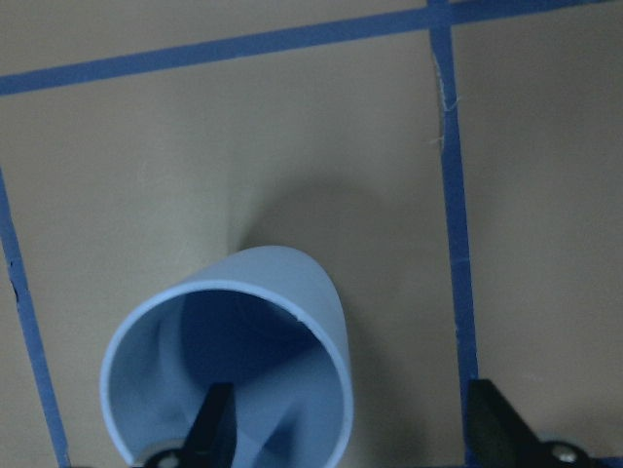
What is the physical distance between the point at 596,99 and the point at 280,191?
0.154 m

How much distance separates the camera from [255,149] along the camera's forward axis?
22.6 centimetres

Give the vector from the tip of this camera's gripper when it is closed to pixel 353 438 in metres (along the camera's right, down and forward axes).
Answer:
(0.010, 0.055, 0.091)

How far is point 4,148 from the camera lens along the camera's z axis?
0.238 metres

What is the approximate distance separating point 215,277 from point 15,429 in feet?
0.733

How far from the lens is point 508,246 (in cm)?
22.4

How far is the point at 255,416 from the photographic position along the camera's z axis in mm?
193

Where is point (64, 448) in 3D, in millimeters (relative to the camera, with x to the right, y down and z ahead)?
(-150, 128, 270)

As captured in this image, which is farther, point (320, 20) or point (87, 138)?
point (87, 138)

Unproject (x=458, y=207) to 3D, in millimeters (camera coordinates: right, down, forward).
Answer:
(71, -14, 223)

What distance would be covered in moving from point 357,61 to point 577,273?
0.491 ft

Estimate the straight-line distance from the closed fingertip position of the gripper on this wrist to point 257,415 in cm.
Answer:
5.4

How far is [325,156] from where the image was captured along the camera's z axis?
224 mm

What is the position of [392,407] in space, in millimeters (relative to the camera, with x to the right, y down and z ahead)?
(43, 93, 245)

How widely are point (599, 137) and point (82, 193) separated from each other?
25.9cm

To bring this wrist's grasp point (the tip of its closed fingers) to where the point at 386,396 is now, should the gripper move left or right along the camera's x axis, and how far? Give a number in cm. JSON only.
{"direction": "right", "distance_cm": 2.7}

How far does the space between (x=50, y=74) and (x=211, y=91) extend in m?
0.084

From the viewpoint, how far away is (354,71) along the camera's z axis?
0.215m

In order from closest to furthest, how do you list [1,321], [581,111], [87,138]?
1. [581,111]
2. [87,138]
3. [1,321]

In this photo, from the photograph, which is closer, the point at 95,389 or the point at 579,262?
the point at 579,262

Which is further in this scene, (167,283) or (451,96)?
(167,283)

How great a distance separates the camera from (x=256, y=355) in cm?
22.8

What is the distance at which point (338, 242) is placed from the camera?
9.10 inches

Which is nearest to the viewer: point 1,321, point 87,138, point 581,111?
point 581,111

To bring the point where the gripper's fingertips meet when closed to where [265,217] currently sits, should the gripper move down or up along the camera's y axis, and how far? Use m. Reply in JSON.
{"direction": "up", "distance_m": 0.067}

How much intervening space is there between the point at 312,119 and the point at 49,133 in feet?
0.453

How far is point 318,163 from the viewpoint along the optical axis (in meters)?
0.225
